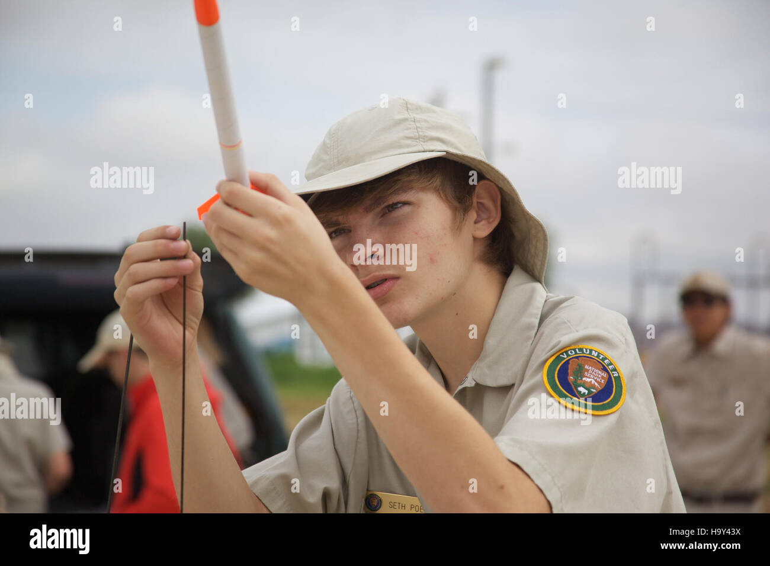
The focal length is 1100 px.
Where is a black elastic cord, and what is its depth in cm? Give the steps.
Position in the image: (184, 381)
Endpoints: (182, 511), (184, 222)
Apparent span = √((184 - 182)² + (511 - 222)²) = 289 px
True span ≈ 28.7 cm
Distance from the camera = focal length · true span / apparent span = 1100 · 28.7 / 289 = 109.2 cm
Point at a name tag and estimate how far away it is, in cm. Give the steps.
Position in the image: (391, 502)
Endpoints: (363, 501), (422, 505)
Apparent span = √((422 - 363)² + (505 - 501)²) = 59 px
True span ≈ 6.6 cm
Distance from the camera = focal length · true span / apparent span = 1100 · 6.6 / 59 = 123.1 cm
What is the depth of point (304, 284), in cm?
95.2
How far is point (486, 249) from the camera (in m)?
1.293
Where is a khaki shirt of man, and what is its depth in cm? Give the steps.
Position in the image: (504, 414)
Endpoints: (243, 472), (649, 395)
Apparent span = √((649 - 243)² + (472 - 395)²) = 413 px
True span ≈ 44.0 cm
Distance from the camera = focal length · true span / apparent span = 1100 · 44.0 / 413 = 117.2 cm
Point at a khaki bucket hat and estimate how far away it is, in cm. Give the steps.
Position in the image: (408, 146)
Endpoints: (331, 125), (546, 234)
Apparent span = √((546 - 331)² + (234 - 125)²) = 241 px
True span ≈ 26.2 cm
Distance from the camera = focal length · true span / apparent span = 1100 · 26.2 / 241 = 119.6 cm
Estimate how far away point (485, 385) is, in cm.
120.3
